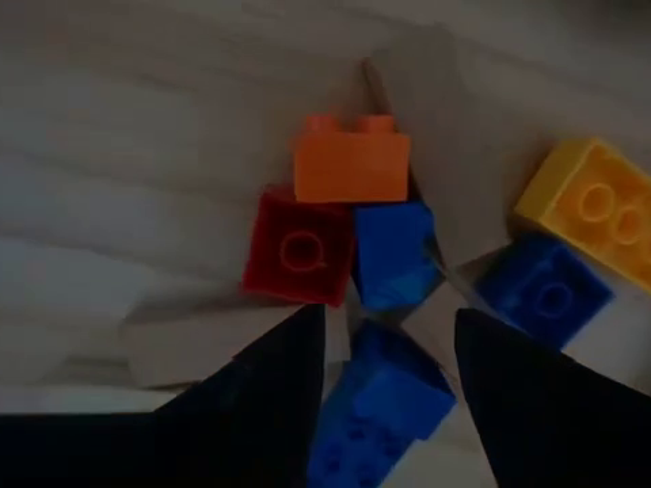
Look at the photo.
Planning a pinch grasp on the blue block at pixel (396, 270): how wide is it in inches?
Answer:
0.9 inches
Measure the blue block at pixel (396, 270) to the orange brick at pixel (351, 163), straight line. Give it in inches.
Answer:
1.4 inches
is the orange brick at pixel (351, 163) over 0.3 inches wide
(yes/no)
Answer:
yes
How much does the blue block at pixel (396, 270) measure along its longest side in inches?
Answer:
1.3 inches
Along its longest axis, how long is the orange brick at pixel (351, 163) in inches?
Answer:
1.2 inches
